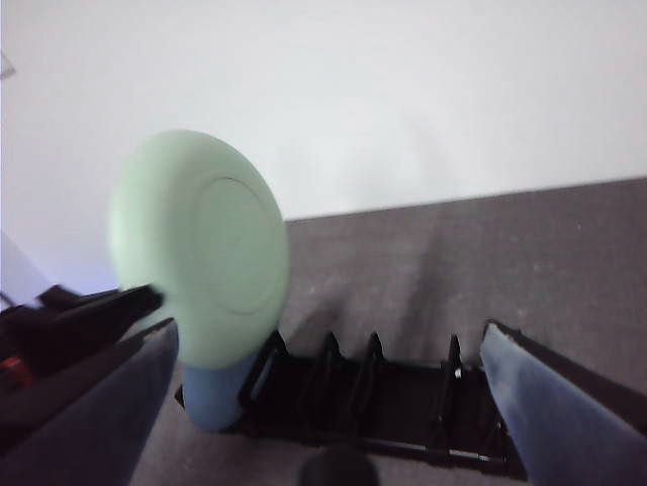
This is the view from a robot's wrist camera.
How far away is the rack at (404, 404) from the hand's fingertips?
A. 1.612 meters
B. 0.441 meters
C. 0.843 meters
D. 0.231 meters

B

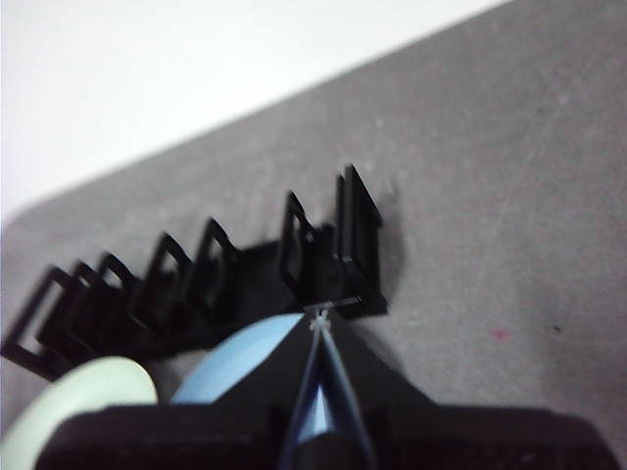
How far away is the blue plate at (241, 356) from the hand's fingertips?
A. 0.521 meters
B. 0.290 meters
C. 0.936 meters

B

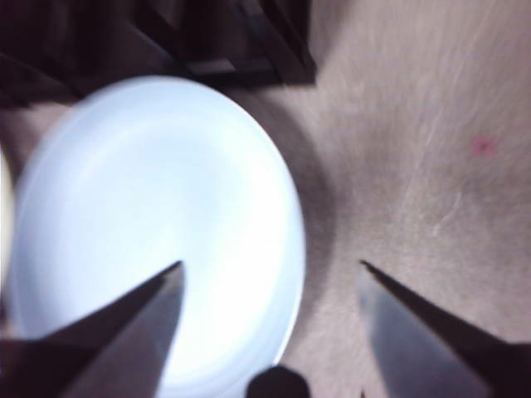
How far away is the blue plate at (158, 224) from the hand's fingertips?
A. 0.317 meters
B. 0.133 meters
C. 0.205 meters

B

